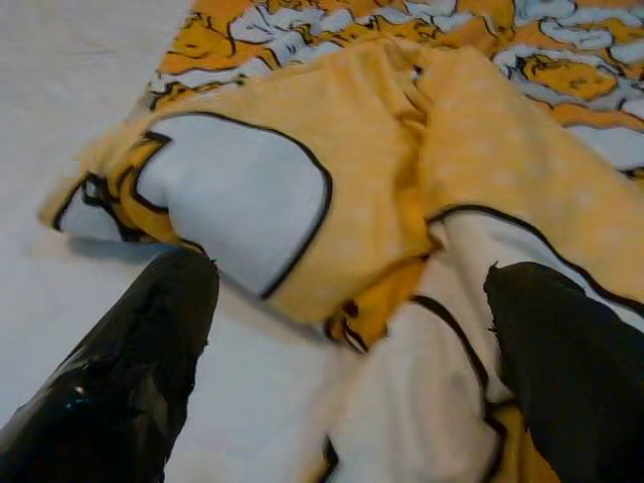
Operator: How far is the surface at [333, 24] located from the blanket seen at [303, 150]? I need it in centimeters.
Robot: 45.9 cm
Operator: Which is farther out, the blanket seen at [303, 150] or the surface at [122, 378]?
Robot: the blanket seen at [303, 150]
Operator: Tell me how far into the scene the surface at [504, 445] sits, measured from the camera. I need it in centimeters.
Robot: 15.3 cm
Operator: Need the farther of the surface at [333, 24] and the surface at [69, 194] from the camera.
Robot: the surface at [333, 24]
